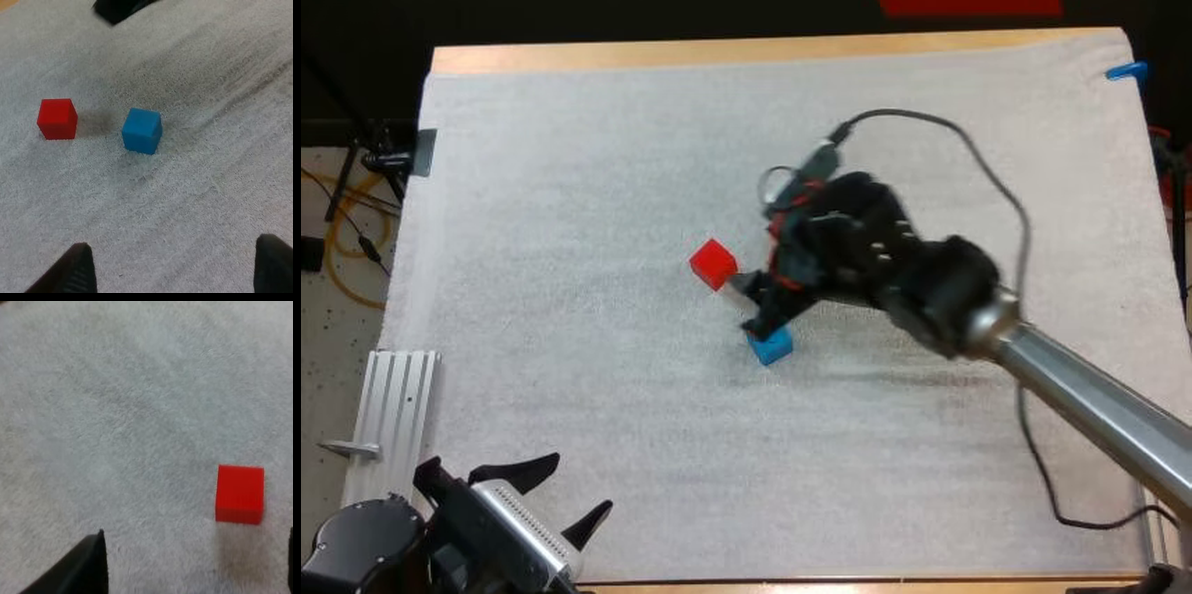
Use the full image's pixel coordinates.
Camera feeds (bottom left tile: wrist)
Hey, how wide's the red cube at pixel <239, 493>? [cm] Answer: 3.8 cm
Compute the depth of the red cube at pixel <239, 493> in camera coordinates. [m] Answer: 0.299 m
